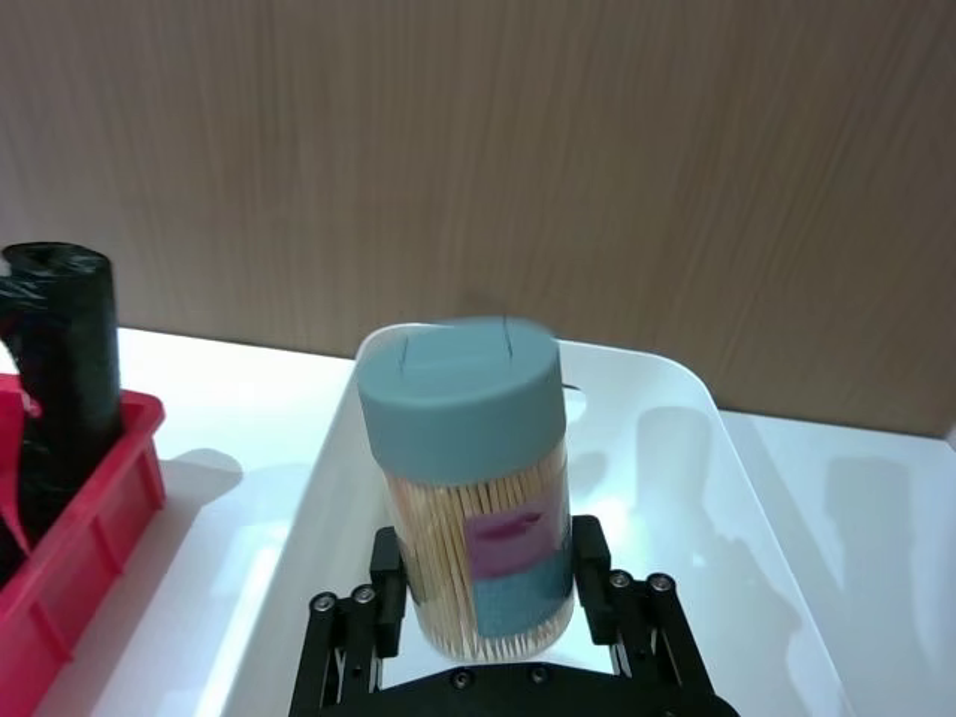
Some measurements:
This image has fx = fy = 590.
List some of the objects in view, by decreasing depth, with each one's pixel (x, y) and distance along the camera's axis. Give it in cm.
- white plastic tray: [652, 456], 35.9 cm
- black plastic bag roll: [59, 321], 26.0 cm
- red plastic basket: [45, 608], 25.4 cm

